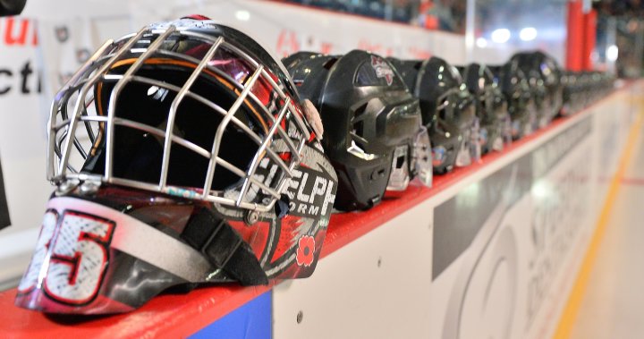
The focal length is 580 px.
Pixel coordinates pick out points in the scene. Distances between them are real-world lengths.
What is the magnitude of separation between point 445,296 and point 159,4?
2.08 metres

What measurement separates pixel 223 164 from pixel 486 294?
45.9 inches

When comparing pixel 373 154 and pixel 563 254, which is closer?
pixel 373 154

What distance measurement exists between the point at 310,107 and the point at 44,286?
0.38 meters

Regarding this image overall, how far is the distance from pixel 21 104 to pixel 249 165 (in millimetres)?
1894

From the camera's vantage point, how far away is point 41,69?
2.32m

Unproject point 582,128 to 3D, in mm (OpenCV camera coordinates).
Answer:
(1522, -240, 3396)

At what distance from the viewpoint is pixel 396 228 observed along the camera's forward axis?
104cm

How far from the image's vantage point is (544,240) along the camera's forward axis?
2.29 metres

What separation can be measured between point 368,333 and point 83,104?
593 mm

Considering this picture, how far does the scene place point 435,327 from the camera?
123 cm

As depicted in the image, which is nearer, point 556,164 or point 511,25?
point 556,164

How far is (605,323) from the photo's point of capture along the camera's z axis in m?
2.77

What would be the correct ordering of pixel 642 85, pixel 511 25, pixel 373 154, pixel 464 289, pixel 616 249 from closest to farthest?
1. pixel 373 154
2. pixel 464 289
3. pixel 616 249
4. pixel 511 25
5. pixel 642 85

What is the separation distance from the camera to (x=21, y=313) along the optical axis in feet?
1.88

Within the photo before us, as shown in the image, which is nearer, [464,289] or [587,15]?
[464,289]

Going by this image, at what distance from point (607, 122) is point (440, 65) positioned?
14.6 ft

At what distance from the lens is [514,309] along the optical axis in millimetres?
1837

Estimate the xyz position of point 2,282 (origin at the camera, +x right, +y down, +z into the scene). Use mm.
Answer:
(-1015, 358, 1847)

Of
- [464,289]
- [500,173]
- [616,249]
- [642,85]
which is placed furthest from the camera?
[642,85]

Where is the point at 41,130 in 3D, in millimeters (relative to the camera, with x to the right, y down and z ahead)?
(-1117, -157, 2316)

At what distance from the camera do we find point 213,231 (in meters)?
0.60

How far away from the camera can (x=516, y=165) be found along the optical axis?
1.86 meters
